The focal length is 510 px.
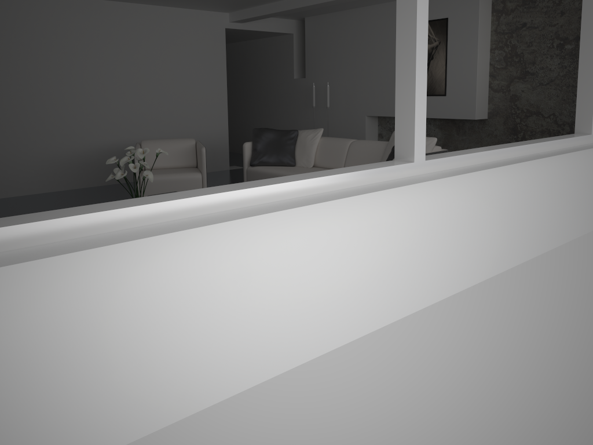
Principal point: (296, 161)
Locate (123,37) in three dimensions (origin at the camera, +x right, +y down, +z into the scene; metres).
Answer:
(-2.39, -1.71, 7.04)

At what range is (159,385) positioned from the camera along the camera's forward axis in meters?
1.89

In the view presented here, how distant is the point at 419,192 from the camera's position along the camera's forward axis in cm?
281

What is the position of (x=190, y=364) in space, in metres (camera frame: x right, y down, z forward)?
(-0.41, 0.78, 1.97)

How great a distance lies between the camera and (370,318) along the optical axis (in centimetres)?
264

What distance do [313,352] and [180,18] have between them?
6.24 m

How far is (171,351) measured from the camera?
1907 millimetres

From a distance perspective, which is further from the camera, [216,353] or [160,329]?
[216,353]

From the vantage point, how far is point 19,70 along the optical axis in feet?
20.6

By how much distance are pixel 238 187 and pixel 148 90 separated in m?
6.07

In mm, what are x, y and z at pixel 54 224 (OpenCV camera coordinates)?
(-616, 161, 1298)

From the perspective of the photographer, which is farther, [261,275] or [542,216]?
[542,216]

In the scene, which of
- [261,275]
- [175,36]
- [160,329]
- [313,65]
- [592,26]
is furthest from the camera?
[313,65]

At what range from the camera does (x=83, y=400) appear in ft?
5.61

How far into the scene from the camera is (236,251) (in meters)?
2.06

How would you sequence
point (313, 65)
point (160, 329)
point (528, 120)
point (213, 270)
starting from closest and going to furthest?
point (160, 329), point (213, 270), point (528, 120), point (313, 65)

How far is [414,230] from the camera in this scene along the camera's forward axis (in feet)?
9.22

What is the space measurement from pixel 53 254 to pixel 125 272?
58cm

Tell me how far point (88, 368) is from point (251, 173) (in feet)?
14.2

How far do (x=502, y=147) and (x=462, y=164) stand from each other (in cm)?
43

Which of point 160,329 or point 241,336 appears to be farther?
point 241,336

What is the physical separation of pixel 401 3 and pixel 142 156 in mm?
2711

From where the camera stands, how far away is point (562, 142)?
10.5 ft
